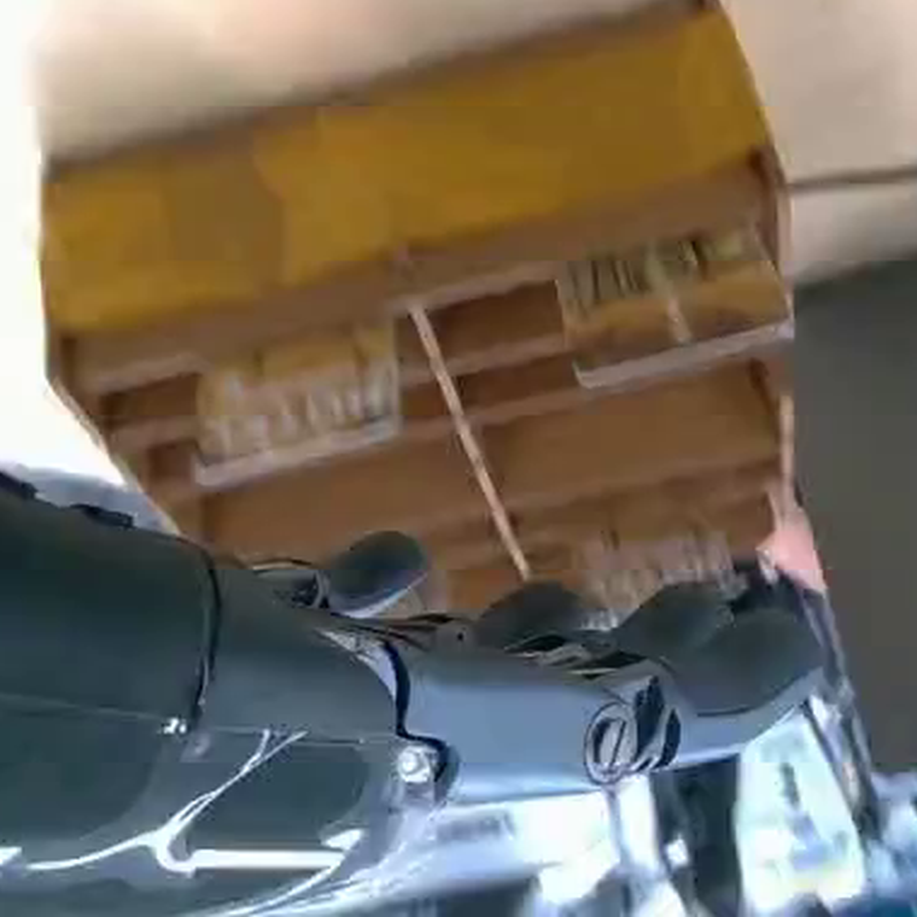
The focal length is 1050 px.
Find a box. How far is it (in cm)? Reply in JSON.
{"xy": [416, 218], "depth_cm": 29.0}
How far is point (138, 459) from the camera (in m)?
0.333
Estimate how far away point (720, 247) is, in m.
0.275
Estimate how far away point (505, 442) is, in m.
0.362
